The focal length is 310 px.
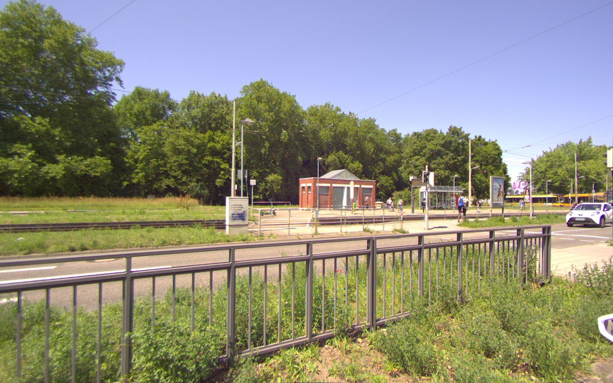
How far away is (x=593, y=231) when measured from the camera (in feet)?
47.8

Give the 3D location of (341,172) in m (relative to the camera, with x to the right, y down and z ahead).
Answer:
(3.60, -2.23, 34.70)

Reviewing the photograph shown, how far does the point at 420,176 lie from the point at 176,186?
131 ft

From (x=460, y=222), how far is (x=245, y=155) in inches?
1606

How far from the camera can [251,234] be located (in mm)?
11483

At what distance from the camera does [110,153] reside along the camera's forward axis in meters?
43.7

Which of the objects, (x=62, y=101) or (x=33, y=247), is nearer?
(x=33, y=247)

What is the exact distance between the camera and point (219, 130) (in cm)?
5877

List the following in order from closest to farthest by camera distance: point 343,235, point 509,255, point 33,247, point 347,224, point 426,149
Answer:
1. point 509,255
2. point 33,247
3. point 343,235
4. point 347,224
5. point 426,149

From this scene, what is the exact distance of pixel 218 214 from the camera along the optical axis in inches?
792

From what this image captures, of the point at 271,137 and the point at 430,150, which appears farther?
the point at 430,150

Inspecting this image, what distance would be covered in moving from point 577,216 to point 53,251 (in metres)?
26.1

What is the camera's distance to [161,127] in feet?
195

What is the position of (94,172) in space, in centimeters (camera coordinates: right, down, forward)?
(-2492, -239, 3644)

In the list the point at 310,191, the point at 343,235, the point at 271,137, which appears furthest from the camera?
the point at 271,137

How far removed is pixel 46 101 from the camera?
3627 centimetres

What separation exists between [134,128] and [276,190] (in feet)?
99.5

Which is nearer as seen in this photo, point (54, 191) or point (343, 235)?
point (343, 235)

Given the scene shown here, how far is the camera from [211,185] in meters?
51.7

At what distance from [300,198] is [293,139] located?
25.9 metres

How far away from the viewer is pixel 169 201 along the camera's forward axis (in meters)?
36.8

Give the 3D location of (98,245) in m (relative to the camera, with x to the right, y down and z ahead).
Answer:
(-5.91, 1.40, 8.85)

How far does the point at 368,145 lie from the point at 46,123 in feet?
186
